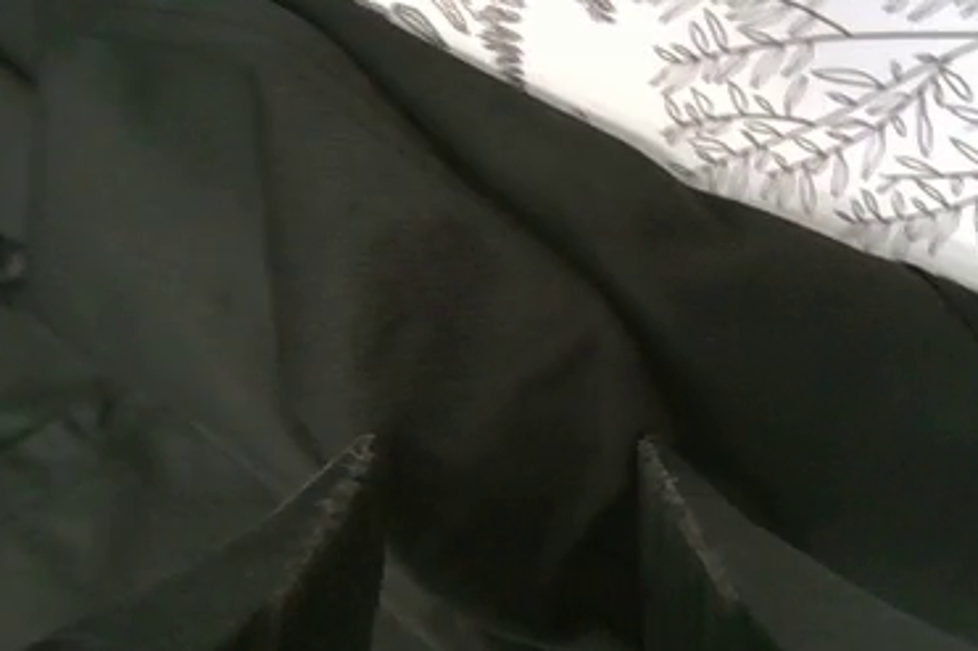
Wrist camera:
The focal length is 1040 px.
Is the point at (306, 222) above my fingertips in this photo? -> yes
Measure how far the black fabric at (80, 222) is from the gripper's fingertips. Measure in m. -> 0.094
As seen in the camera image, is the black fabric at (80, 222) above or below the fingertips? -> above
